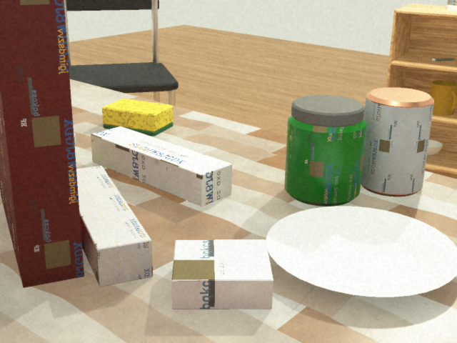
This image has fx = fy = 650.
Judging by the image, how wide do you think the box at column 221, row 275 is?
It measures about 7.8 centimetres.
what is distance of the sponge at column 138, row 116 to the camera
The camera is 92.1 centimetres from the sponge at column 138, row 116.
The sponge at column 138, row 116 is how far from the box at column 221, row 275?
I get 45.7 centimetres.
